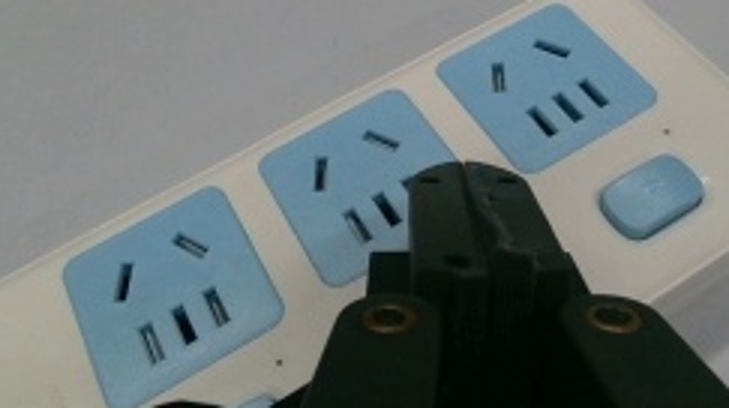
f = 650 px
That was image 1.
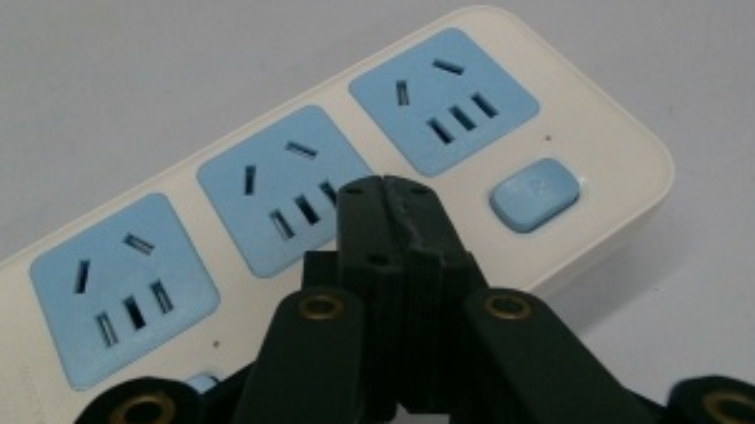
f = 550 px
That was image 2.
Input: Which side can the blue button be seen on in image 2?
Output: right
